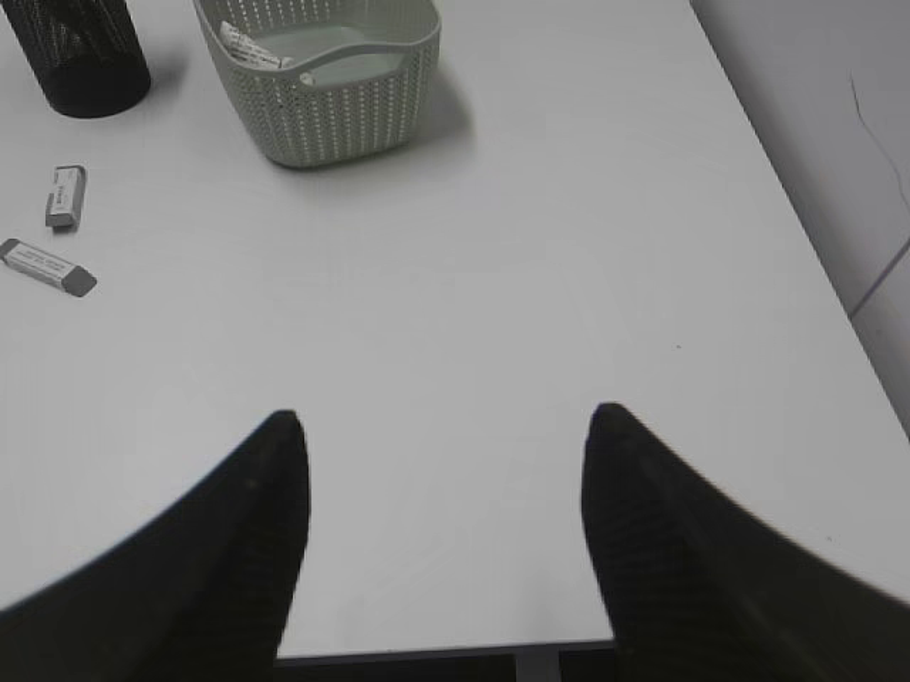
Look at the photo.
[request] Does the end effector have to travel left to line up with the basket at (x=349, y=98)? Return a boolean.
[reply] true
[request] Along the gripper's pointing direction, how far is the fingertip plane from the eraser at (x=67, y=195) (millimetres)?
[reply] 359
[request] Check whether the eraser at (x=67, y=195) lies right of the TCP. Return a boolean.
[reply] false
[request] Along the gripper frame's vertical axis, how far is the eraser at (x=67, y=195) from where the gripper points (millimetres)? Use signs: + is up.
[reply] -46
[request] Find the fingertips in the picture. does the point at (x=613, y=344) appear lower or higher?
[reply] higher
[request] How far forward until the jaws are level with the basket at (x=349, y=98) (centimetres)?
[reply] 36.5
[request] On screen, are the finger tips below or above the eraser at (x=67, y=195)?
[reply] below
